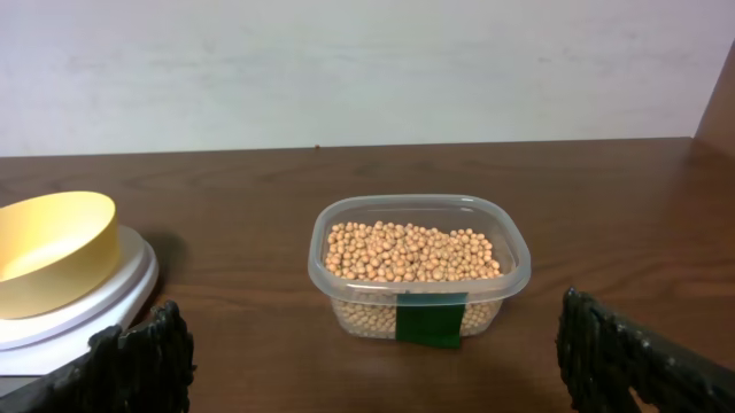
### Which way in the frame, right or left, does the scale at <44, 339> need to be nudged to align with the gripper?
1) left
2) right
2

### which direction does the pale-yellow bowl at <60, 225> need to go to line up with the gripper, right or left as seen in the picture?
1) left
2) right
2

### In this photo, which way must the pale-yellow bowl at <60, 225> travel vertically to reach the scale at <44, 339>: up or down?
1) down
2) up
1

